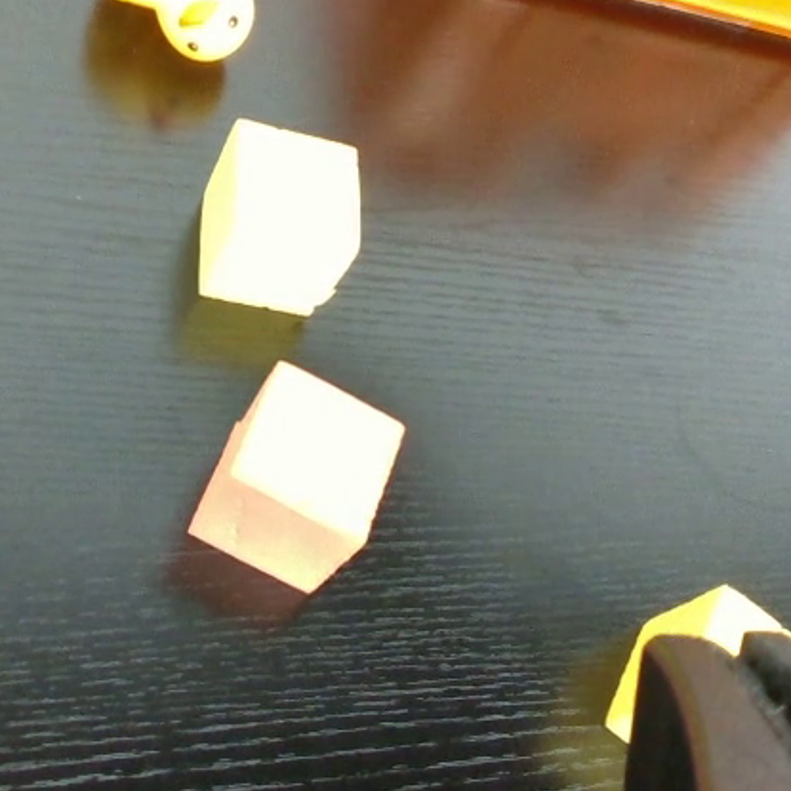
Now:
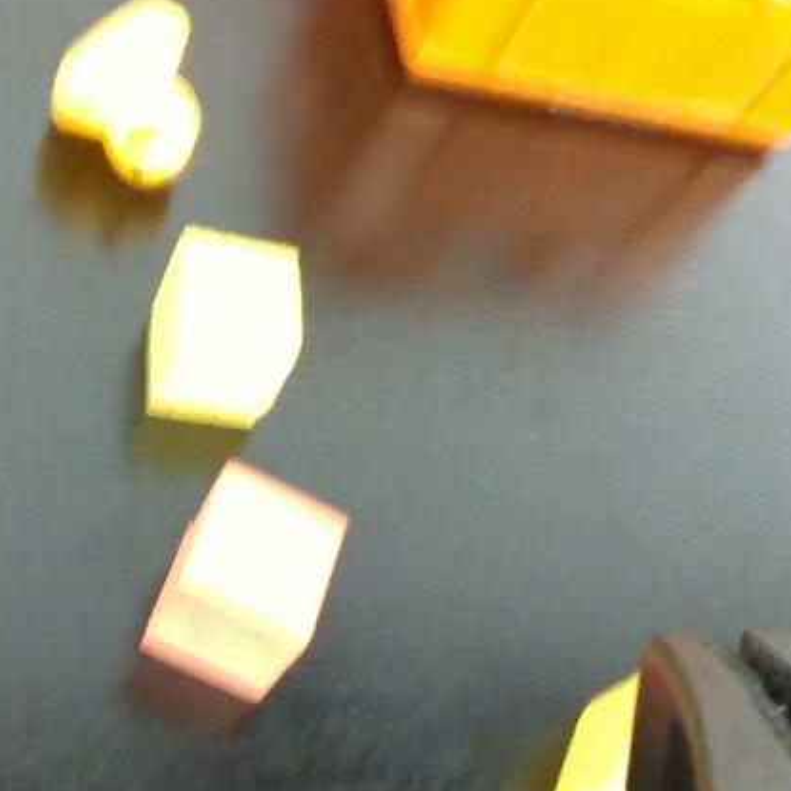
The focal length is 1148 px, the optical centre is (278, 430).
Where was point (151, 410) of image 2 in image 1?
[203, 293]
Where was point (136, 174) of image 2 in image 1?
[191, 48]
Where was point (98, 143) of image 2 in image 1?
[151, 12]
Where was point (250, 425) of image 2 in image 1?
[308, 314]
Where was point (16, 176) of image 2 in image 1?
[66, 47]
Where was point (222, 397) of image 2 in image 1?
[277, 283]
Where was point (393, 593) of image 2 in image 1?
[450, 496]
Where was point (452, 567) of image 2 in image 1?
[512, 472]
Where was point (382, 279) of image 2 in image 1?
[446, 174]
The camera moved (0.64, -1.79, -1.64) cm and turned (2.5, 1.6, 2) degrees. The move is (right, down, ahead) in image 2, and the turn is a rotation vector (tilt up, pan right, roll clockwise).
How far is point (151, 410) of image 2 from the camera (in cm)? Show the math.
Match in image 1: (203, 293)
Lens distortion: small
Without the rotation = (203, 293) rotated by (-2.5, -1.6, -2) degrees = (167, 347)
Parallax in y = 347 − 410 = -63 px
Pixels from centre = 347 − 430 = -83 px
Depth = (focal length × move down − pixels from centre × move ahead) ÷ parallax = (1148 × (-1.79) − (-83) × (-1.64)) ÷ (-63) = (-2054.92 − 136.12) ÷ (-63) = -2191.04 ÷ (-63) = 34.8 cm
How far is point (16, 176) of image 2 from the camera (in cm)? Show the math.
Match in image 1: (66, 47)
Lens distortion: small
Without the rotation = (66, 47) rotated by (-2.5, -1.6, -2) degrees = (23, 108)
Parallax in y = 108 − 176 = -68 px
Pixels from centre = 108 − 430 = -322 px
Depth = (focal length × move down − pixels from centre × move ahead) ÷ parallax = (1148 × (-1.79) − (-322) × (-1.64)) ÷ (-68) = (-2054.92 − 528.08) ÷ (-68) = -2583 ÷ (-68) = 38.0 cm
